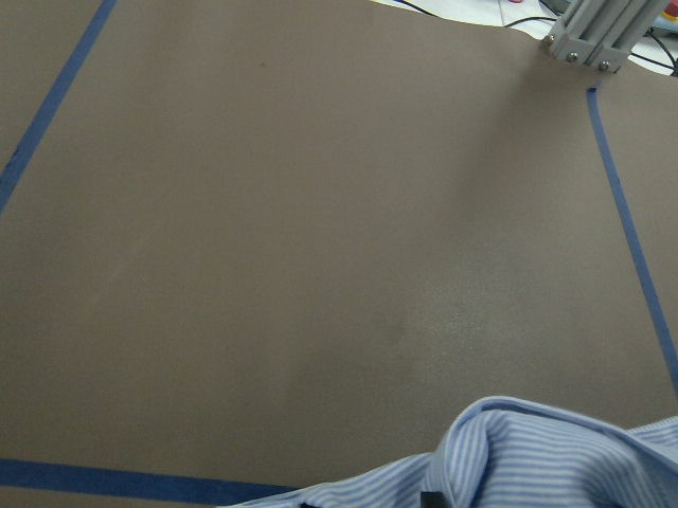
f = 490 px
When you look at this picture and think about how far things are from the camera, which would you say is nearer, the surface at [650, 88] or the surface at [106, 328]?
the surface at [106, 328]

From where the camera is, is the surface at [213, 162] the more distant one compared to the surface at [6, 400]? Answer yes or no.
yes

Next, the distance between the surface at [566, 434] and the surface at [650, 88].
around 0.387 metres

Depth estimate for the surface at [566, 434], please.
around 0.216 metres

Tell me how far into the scene the surface at [543, 246] sits, measured from the camera.
around 0.326 metres

Please determine how far apart the surface at [106, 328] and the surface at [6, 400] are.
around 0.050 metres

The surface at [543, 246] is how far from the surface at [213, 162]?
around 0.221 metres

